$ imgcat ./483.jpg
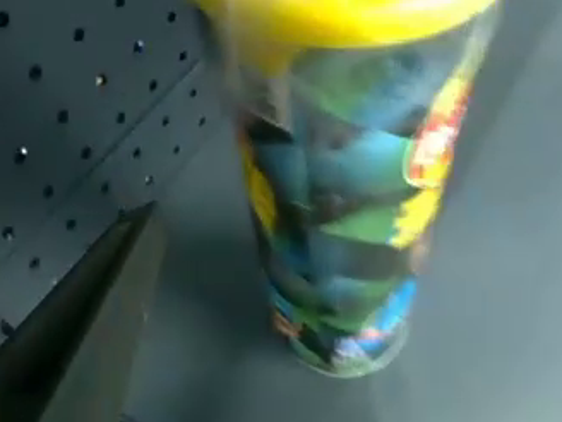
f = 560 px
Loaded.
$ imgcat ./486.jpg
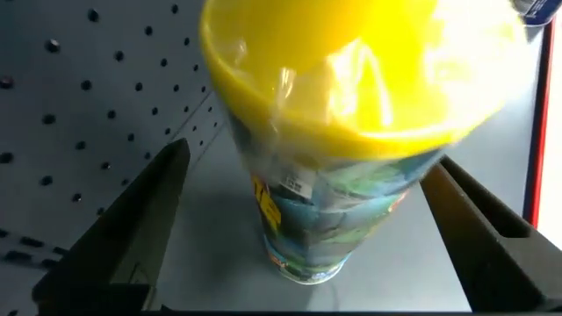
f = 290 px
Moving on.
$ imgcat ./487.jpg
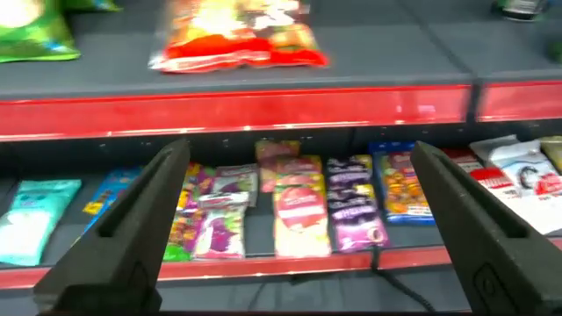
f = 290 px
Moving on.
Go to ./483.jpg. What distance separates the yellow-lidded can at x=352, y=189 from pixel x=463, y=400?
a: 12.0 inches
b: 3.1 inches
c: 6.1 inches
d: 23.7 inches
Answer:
c
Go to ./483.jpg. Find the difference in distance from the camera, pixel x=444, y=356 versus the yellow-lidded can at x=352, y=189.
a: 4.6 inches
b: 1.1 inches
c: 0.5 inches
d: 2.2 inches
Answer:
a
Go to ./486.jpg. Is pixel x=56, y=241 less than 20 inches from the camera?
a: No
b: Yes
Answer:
b
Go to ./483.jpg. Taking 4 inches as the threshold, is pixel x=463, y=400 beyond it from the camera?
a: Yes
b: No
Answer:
a
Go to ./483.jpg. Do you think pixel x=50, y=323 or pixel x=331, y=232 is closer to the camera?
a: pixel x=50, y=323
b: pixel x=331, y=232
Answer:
a
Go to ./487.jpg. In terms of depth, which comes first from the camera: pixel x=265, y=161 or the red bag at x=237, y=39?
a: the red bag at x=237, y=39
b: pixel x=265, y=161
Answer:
a
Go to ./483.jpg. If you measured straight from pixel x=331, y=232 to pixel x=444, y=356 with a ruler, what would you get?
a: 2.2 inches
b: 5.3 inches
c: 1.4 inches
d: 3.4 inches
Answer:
b
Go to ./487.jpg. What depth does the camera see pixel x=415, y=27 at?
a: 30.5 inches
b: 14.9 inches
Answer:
b
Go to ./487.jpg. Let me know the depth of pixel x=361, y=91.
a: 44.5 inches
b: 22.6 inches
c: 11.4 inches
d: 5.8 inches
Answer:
c
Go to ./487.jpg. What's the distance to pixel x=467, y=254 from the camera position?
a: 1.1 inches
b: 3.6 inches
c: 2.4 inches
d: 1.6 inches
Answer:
b
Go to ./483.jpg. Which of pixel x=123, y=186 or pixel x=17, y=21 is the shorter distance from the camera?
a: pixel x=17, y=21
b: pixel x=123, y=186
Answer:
a
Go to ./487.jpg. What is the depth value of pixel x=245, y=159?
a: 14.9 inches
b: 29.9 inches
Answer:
b
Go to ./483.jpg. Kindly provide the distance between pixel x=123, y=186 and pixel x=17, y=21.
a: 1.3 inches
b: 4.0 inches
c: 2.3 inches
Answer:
b
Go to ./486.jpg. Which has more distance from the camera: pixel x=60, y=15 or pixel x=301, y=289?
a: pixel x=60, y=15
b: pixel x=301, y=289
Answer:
b
